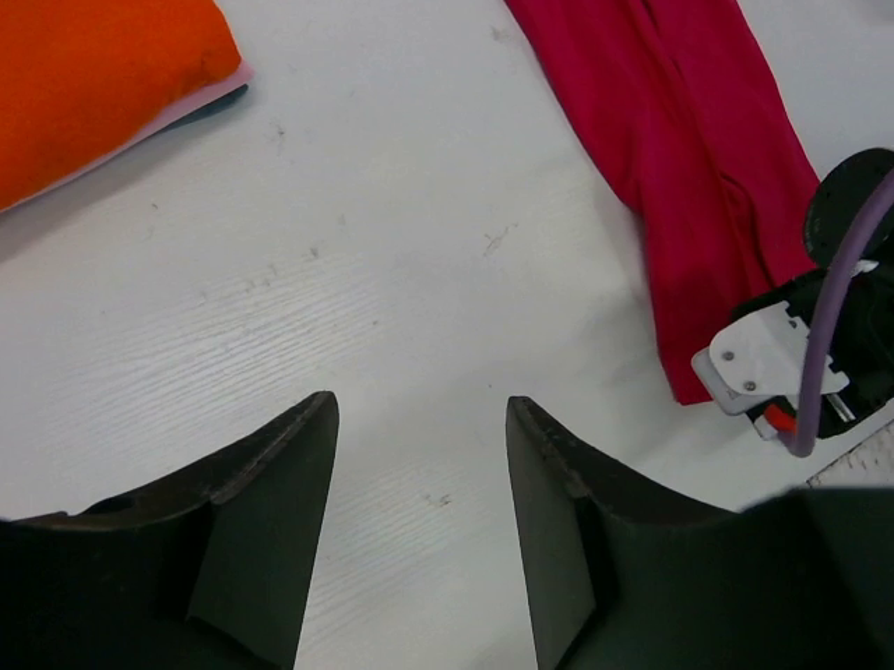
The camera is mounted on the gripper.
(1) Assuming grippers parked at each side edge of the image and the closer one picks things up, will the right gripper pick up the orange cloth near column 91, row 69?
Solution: no
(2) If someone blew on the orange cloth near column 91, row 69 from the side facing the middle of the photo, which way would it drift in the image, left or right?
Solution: left
